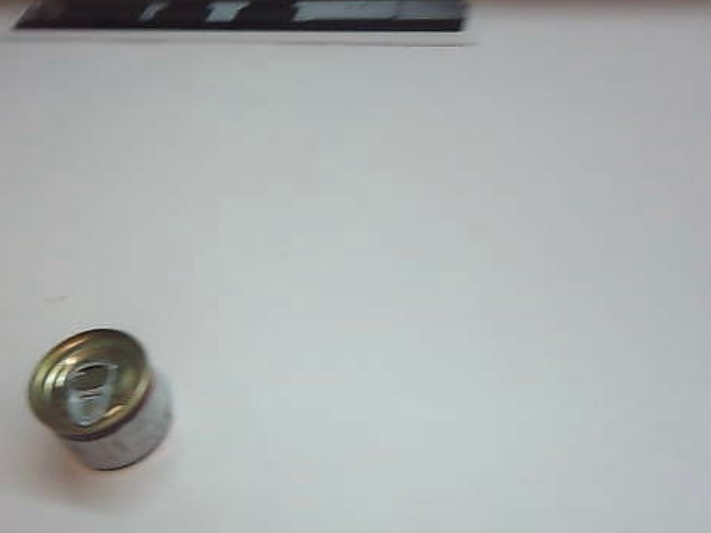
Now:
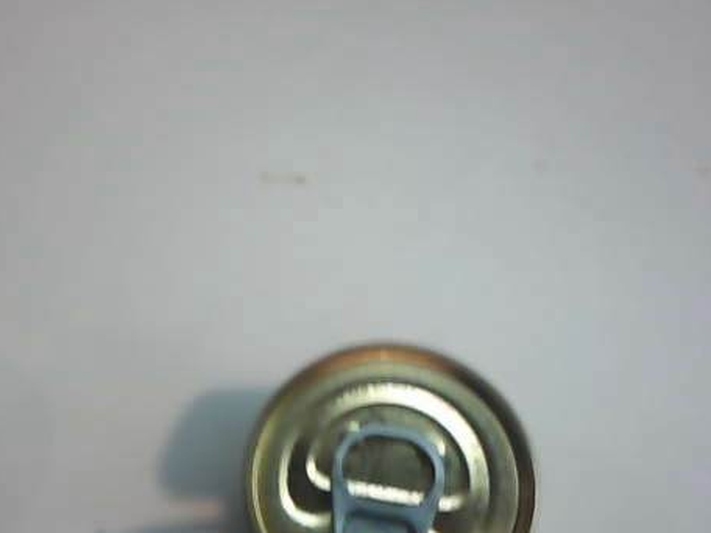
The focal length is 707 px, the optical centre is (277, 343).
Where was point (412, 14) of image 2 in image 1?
[109, 217]
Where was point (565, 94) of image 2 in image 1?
[182, 233]
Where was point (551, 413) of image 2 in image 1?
[186, 359]
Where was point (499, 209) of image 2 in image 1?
[157, 286]
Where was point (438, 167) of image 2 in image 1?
[127, 276]
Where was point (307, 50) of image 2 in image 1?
[60, 243]
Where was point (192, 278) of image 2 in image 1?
[12, 354]
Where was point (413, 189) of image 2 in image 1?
[117, 288]
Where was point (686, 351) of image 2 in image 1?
[241, 318]
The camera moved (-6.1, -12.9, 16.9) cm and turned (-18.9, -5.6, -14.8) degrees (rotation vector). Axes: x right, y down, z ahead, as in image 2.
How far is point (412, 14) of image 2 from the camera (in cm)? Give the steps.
Match in image 1: (109, 217)
Lens distortion: small
Without the rotation = (109, 217) rotated by (18.9, 5.6, 14.8) degrees = (237, -78)
Parallax in x = 237 - 412 = -175 px
Pixels from centre = 237 - 277 = -40 px
Depth = (focal length * move right - pixels from centre * move ahead) / parallax = (707 * (-6.1) - (-40) * 16.9) / (-175) = (-4312.7 - (-676)) / (-175) = -3636.7 / (-175) = 20.8 cm
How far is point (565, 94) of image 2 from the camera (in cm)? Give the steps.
Match in image 1: (182, 233)
Lens distortion: small
Without the rotation = (182, 233) rotated by (18.9, 5.6, 14.8) degrees = (312, -39)
Parallax in x = 312 - 565 = -253 px
Pixels from centre = 312 - 277 = 35 px
Depth = (focal length * move right - pixels from centre * move ahead) / parallax = (707 * (-6.1) - 35 * 16.9) / (-253) = (-4312.7 - 591.5) / (-253) = -4904.2 / (-253) = 19.4 cm
